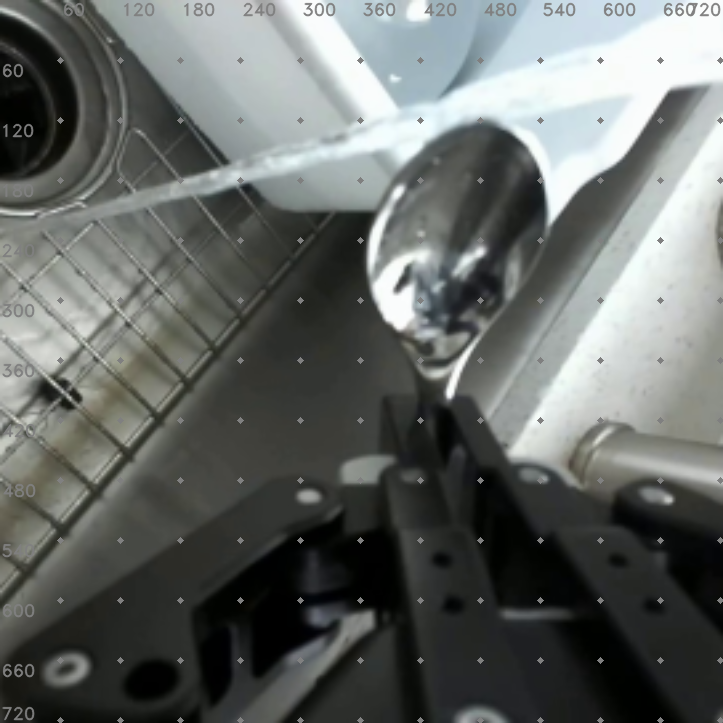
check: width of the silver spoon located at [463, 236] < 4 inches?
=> yes
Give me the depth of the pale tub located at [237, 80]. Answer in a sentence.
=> From the lens, the pale tub located at [237, 80] is about 13.0 inches away.
